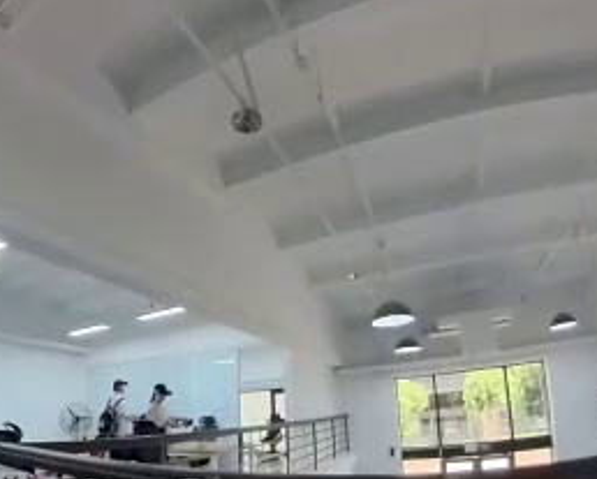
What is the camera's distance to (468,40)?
2843 mm

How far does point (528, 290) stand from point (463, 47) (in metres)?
5.636

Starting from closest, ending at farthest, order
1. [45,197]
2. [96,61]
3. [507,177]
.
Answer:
[45,197] → [96,61] → [507,177]

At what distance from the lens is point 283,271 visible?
5534 millimetres

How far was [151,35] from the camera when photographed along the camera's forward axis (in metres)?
2.449

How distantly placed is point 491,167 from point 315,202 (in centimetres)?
232.5

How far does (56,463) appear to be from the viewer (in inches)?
36.15

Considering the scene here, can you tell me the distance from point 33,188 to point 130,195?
922 millimetres

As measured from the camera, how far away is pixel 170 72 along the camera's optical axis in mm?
2694

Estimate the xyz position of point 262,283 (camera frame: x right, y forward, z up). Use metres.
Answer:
(-0.488, 4.766, -0.596)

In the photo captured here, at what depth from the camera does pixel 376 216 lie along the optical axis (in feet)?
16.498

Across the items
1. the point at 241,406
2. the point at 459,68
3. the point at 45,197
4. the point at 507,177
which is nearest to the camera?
the point at 45,197

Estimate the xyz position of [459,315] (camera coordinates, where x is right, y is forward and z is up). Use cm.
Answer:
(324.0, 666.6, -141.0)

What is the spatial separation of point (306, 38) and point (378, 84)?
38.29 inches

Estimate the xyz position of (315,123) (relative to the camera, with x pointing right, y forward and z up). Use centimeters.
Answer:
(19.0, 367.5, 120.0)

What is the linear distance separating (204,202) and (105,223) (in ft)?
5.056

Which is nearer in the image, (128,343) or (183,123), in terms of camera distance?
(183,123)

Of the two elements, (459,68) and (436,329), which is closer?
(459,68)

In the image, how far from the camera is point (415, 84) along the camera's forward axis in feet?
10.832

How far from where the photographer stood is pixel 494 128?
12.377 feet

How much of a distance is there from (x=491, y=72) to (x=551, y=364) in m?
6.252

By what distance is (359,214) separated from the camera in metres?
5.194

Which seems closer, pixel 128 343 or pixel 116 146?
pixel 116 146
